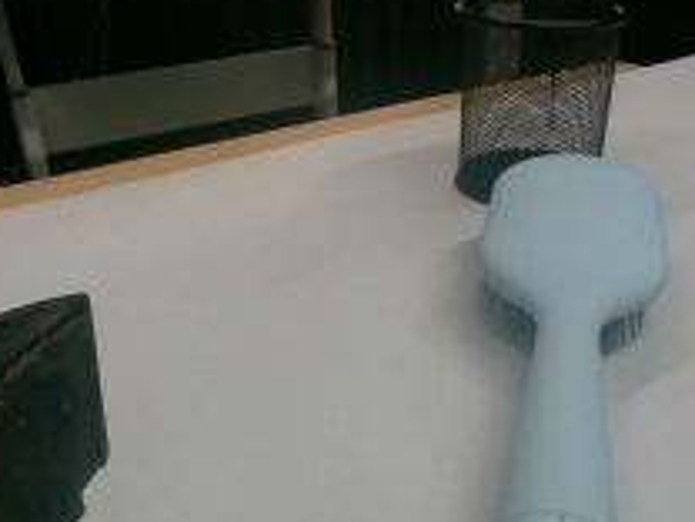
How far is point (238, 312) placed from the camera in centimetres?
30.9

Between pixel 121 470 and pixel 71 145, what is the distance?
1637mm

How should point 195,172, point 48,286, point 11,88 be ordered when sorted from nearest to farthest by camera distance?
point 48,286, point 195,172, point 11,88

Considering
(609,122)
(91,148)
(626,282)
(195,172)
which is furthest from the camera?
(91,148)

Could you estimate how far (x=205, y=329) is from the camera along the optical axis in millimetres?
297

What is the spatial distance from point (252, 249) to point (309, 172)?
10.6 cm

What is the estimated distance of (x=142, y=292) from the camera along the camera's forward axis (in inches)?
12.88

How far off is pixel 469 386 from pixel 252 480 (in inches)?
3.31

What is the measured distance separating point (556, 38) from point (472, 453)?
214 millimetres

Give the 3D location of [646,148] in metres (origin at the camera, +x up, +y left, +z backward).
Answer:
(0.075, -0.200, -0.477)

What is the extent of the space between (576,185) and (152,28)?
1828 millimetres

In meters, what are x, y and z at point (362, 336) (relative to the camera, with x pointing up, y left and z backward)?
(-0.030, -0.006, -0.289)

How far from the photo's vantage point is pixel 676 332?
28.1 centimetres

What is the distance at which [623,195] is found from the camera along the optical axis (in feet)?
0.98

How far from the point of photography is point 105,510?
21.1 centimetres

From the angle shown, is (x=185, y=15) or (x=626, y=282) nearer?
(x=626, y=282)

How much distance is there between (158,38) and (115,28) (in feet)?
0.38

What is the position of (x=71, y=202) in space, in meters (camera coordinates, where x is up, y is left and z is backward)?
(0.032, 0.155, -0.421)

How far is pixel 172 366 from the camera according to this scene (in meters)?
0.28

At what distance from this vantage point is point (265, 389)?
260mm

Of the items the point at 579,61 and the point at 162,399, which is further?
the point at 579,61

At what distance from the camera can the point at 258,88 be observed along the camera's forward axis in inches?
75.00

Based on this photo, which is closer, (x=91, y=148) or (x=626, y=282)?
(x=626, y=282)
